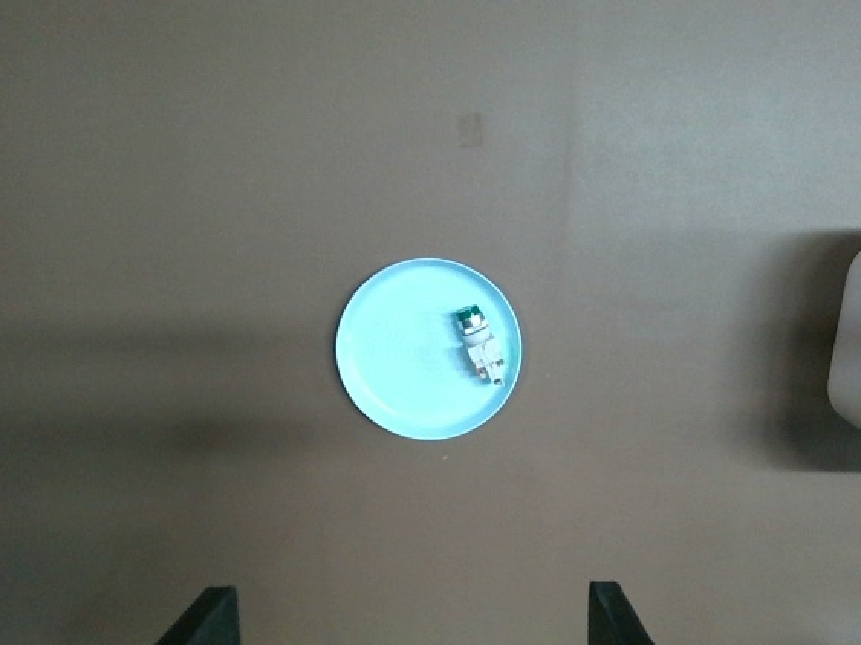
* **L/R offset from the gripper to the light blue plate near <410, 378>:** Left by 3.6 cm.
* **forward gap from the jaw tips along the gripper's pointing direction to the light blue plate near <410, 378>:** 44.8 cm.
